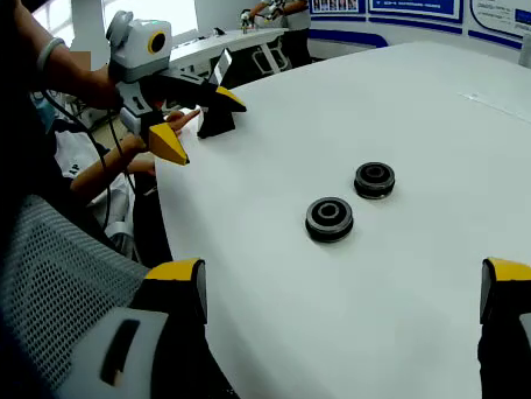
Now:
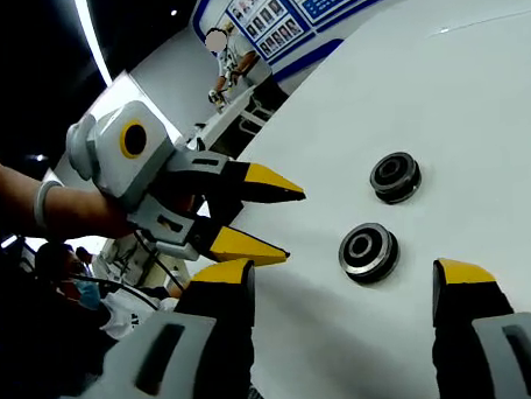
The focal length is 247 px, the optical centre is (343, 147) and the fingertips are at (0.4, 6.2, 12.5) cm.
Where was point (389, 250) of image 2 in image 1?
[346, 226]
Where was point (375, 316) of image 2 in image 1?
[312, 265]
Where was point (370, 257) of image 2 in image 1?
[331, 222]
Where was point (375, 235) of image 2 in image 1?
[342, 210]
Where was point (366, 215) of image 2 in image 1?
[338, 193]
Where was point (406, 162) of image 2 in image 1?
[389, 175]
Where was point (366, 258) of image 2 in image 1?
[327, 221]
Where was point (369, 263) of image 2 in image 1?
[328, 226]
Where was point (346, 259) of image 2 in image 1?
[312, 213]
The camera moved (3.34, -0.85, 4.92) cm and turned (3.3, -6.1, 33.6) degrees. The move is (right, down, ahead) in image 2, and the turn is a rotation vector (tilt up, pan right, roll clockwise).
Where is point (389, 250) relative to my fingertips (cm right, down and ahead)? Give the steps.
Match in image 1: (346, 226)
Lens distortion: too large to triangulate
Depth by eye ≈ 14.9 cm
Right of the camera ≈ 3.0 cm
Down from the camera ≈ 6.7 cm
From the fingertips = (right, down, depth) - fingertips = (3.0, 6.7, 14.9) - (0.4, 6.2, 12.5) = (2.6, 0.5, 2.4) cm
If I closed now, would that point be between the fingertips? no
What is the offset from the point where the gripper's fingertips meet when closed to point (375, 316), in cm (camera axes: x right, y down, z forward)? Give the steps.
Match in image 1: (312, 265)
Lens distortion: too large to triangulate
Depth by eye ≈ 13.3 cm
Right of the camera ≈ 2.1 cm
Down from the camera ≈ 11.1 cm
From the fingertips = (right, down, depth) - fingertips = (2.1, 11.1, 13.3) - (0.4, 6.2, 12.5) = (1.7, 4.9, 0.8) cm
If I closed now, would that point be between the fingertips? no
